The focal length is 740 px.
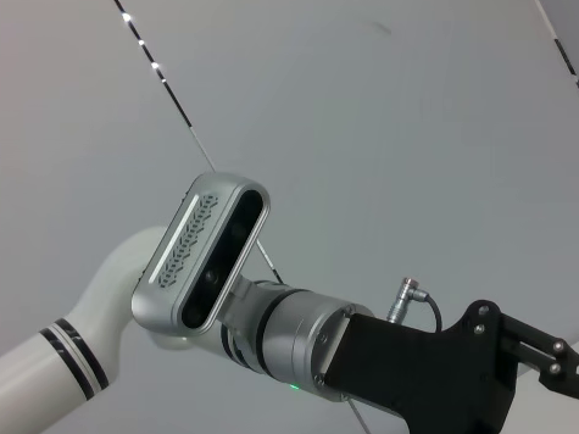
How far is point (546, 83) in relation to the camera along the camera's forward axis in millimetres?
834

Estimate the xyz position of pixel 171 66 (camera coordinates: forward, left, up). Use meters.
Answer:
(0.812, 0.127, 0.163)

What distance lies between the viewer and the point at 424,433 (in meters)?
0.330

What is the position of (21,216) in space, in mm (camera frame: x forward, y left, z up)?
(807, 285, 0)

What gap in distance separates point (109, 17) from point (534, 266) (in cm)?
54.6

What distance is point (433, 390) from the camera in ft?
1.109

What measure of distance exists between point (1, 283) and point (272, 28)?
40.0cm

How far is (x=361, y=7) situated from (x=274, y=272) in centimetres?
30.9

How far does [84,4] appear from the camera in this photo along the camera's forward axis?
0.803m

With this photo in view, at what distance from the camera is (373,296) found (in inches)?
32.98

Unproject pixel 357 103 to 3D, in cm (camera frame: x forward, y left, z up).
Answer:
(82.5, -7.6, 12.7)

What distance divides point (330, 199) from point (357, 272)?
0.089 meters

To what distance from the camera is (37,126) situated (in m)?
0.804

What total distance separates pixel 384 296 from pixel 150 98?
1.117 ft

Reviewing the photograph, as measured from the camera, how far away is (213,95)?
81.6 centimetres

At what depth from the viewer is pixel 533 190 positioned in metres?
0.839

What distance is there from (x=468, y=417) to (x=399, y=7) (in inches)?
23.47

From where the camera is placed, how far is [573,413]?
696 millimetres
